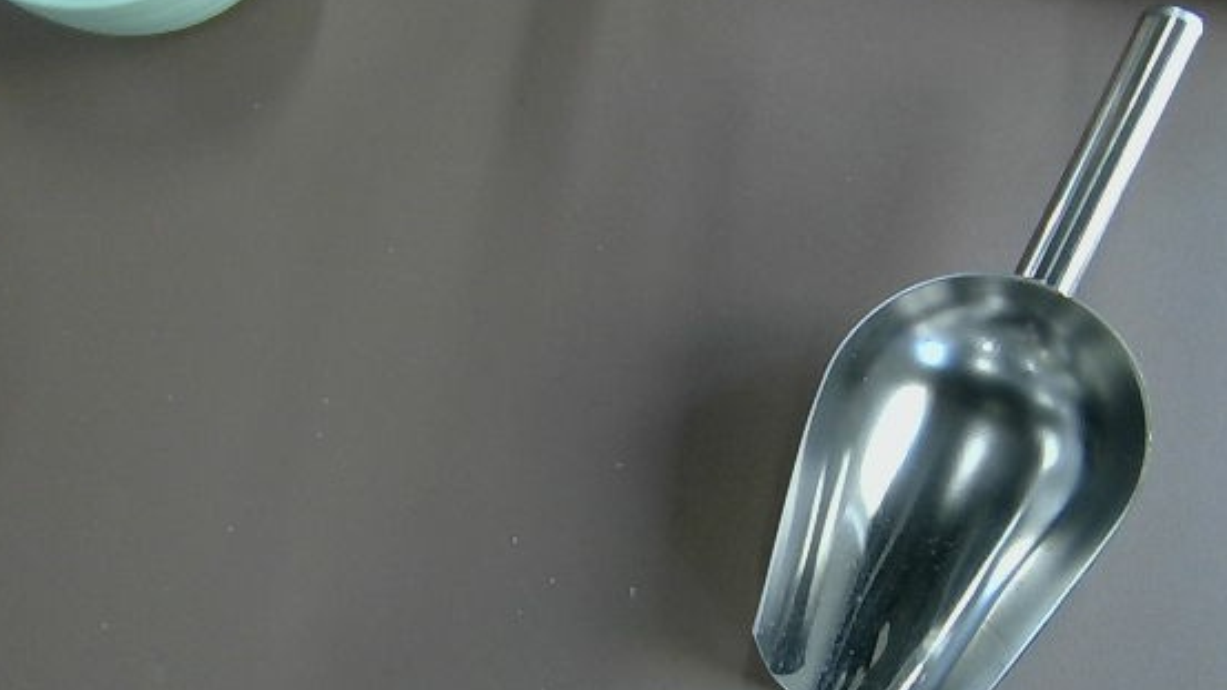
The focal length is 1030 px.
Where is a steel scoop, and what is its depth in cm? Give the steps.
Position in the image: (957, 511)
Edges: (885, 301), (1147, 432)
Size in the image = √((1147 − 885)² + (432 − 301)²) = 293 px
Physical size ≈ 8.5 cm
Distance from the camera = focal length × physical size ÷ size in the image = 1030 × 8.5 ÷ 293 = 29.9 cm
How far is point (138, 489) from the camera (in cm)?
35.7
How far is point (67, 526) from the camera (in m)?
0.356
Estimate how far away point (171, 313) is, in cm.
36.8
